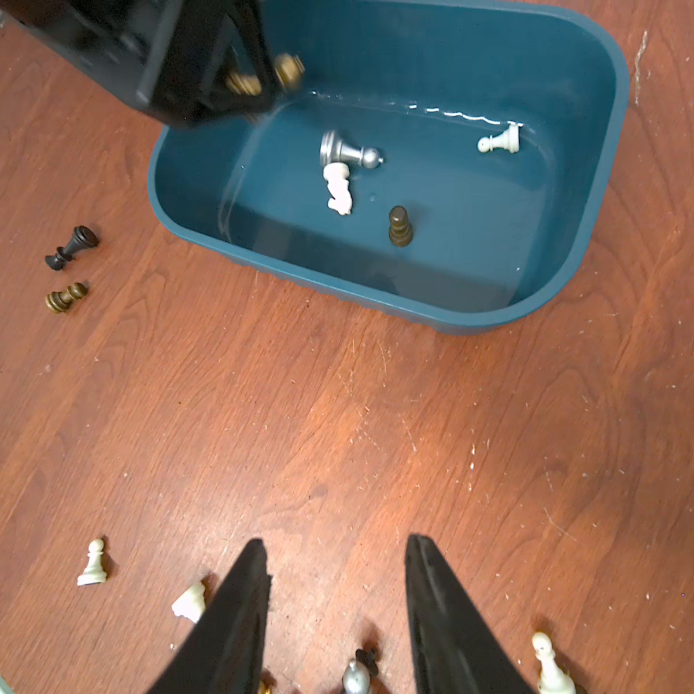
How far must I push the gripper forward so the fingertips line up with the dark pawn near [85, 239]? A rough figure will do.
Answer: I'd say 0.26 m.
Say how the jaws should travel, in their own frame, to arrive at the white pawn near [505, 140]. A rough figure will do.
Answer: Shift 0.10 m right, 0.08 m up and 0.21 m forward.
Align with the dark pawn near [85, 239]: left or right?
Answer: My answer: left.
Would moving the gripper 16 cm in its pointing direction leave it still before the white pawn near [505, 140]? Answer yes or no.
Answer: Yes.
